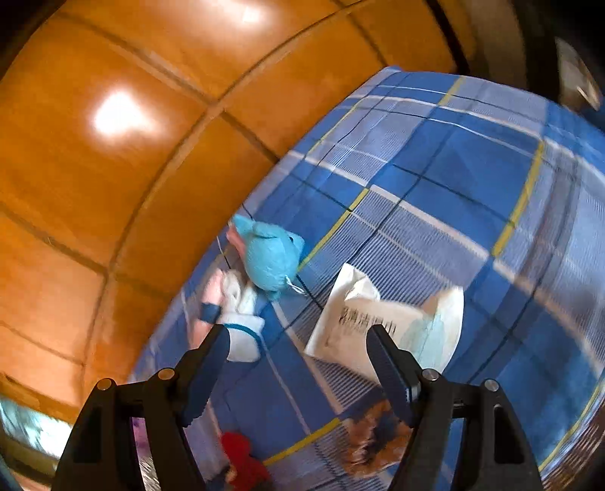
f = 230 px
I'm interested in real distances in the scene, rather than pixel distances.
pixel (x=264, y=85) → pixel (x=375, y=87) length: 20.6 centimeters
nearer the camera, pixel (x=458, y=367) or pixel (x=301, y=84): pixel (x=458, y=367)
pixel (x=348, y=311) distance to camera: 16.1 centimeters
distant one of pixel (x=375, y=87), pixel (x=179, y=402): pixel (x=375, y=87)
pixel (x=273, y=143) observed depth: 40.2 centimeters
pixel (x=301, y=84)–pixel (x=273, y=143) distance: 13.7 centimeters
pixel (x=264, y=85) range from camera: 32.7 centimeters
